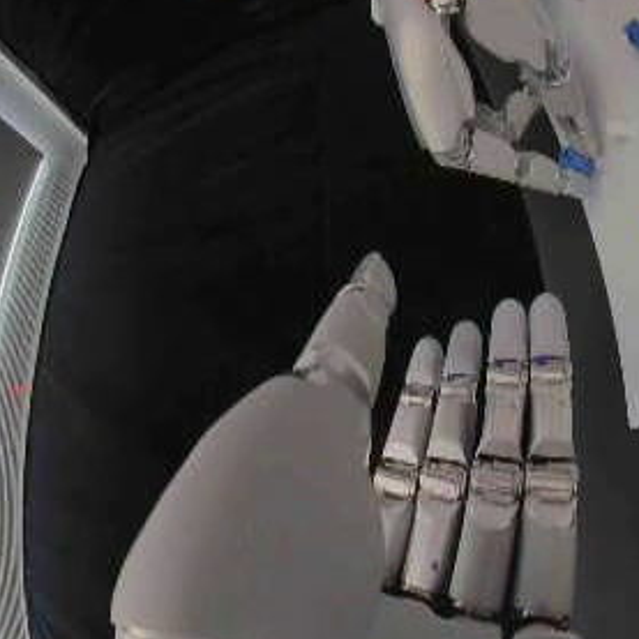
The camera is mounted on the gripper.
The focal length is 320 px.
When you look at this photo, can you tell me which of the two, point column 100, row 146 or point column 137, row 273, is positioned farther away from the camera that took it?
point column 100, row 146
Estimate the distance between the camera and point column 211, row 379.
approx. 69.9 centimeters
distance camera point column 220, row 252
approx. 83.5 centimeters
